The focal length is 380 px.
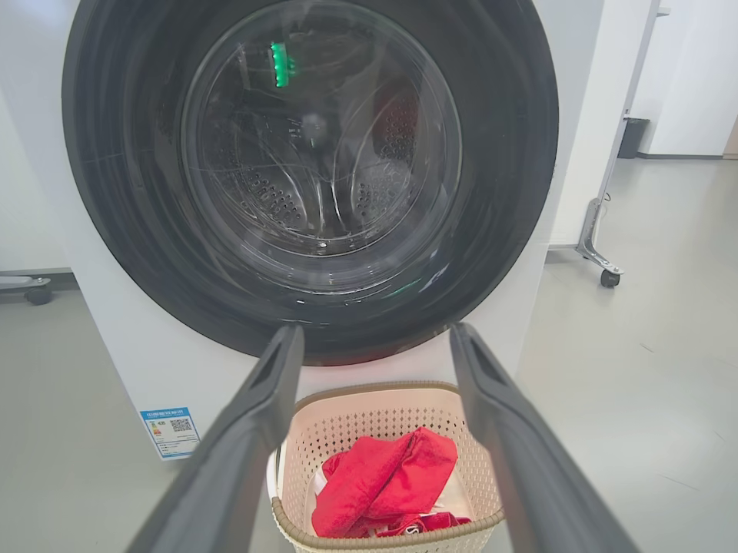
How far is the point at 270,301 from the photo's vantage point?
1.384 feet

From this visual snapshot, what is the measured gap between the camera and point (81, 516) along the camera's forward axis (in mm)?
422

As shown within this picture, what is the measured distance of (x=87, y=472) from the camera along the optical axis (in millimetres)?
467

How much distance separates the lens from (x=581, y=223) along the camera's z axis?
1.185 meters

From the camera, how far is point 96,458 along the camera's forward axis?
1.591 ft

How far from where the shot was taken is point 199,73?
350 mm

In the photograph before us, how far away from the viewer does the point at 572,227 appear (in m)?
1.191

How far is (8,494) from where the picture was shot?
42.1cm
